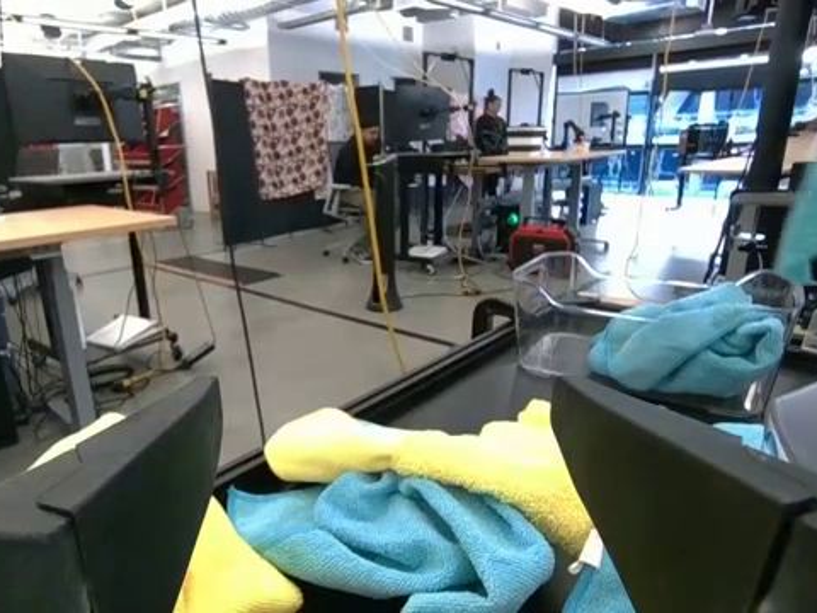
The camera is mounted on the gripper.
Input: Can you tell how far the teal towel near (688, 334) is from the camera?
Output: 21 inches
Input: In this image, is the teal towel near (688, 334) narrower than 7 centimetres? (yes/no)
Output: no
